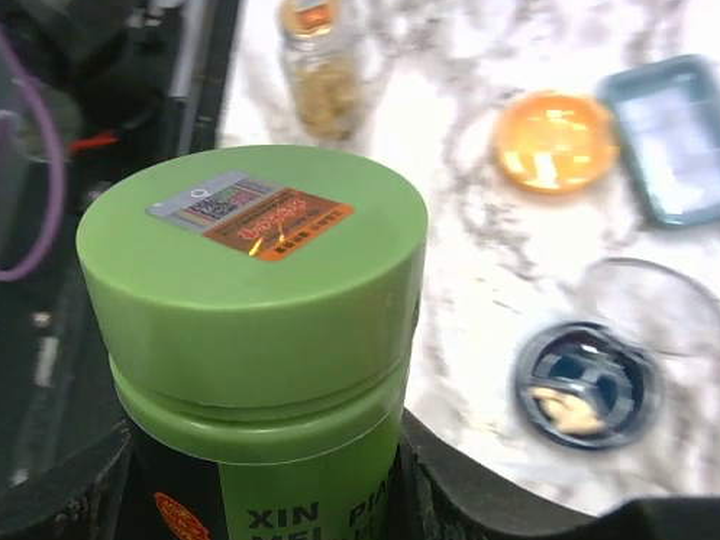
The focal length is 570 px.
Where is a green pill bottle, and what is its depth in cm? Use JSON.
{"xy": [252, 272], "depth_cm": 6.5}
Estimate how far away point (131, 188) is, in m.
0.085
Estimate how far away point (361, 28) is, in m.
0.447
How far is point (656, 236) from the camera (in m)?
0.352
